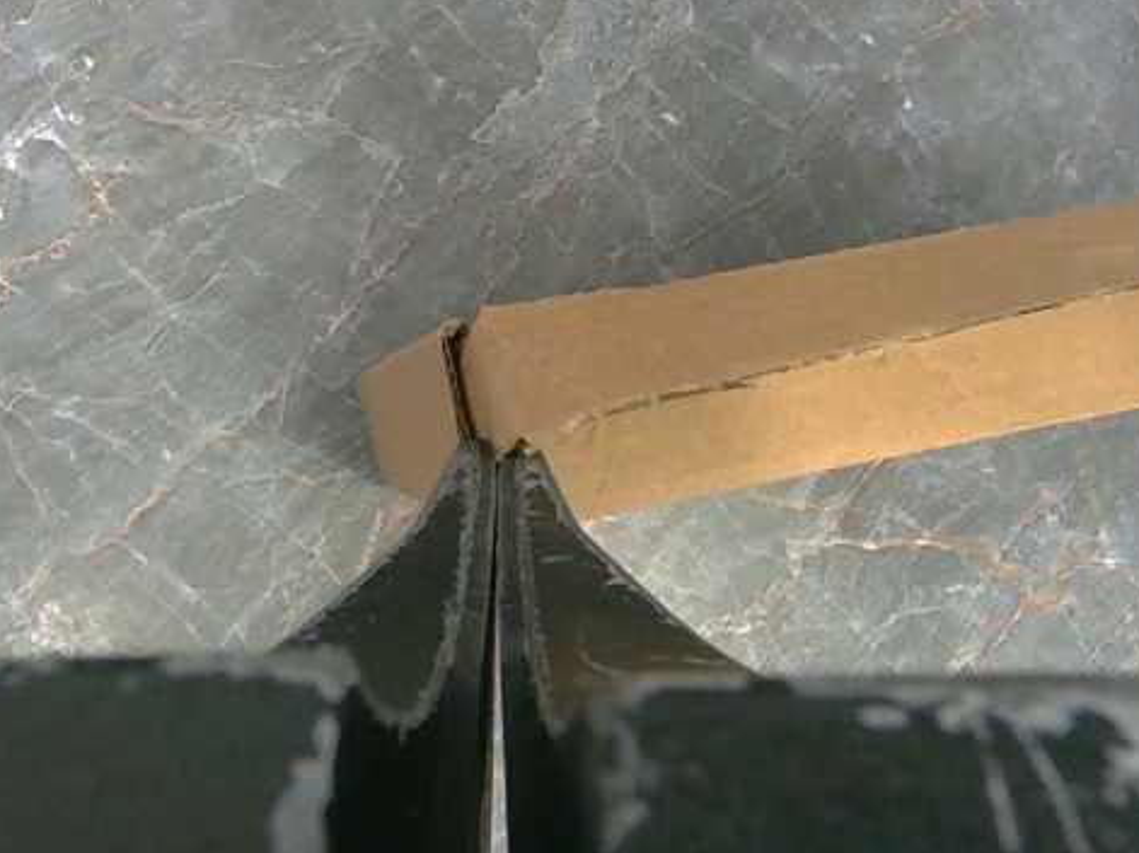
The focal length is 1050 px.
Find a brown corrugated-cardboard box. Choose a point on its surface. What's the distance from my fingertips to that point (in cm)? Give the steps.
Where the fingertips would meet: at (498, 467), depth ≈ 14.9 cm
Brown corrugated-cardboard box: at (799, 368), depth ≈ 15.3 cm
Forward = object depth - fingertip depth = 15.3 - 14.9 = 0.4 cm
Right of the fingertips ≈ 4.4 cm
Down from the fingertips ≈ -1.4 cm
Distance = √(forward² + right² + down²) = √(0.4² + 4.4² + (-1.4)²) = 4.6 cm
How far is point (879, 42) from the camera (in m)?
0.33
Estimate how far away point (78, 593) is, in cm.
25.8
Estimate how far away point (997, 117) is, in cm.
33.4
